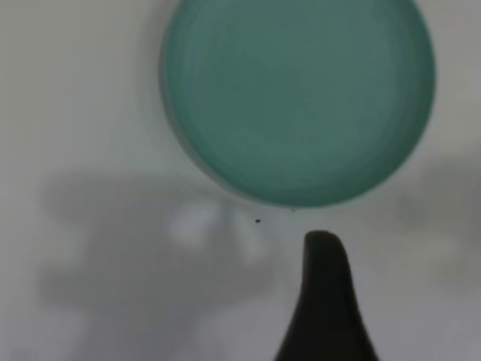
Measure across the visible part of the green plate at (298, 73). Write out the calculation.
True span ≈ 20.7 cm
Edge pixels: (162, 70), (434, 70)
Span in pixels = 434 − 162 = 272 px
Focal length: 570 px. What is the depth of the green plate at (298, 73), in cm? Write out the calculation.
Depth = focal length × true span ÷ span in pixels = 570 × 20.7 ÷ 272 = 43.4 cm
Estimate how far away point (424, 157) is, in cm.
44.3
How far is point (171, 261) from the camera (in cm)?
40.9
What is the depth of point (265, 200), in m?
0.412
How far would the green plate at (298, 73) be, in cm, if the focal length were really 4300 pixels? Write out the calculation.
Depth = focal length × true span ÷ span in pixels = 4300 × 20.7 ÷ 272 = 327.2 cm
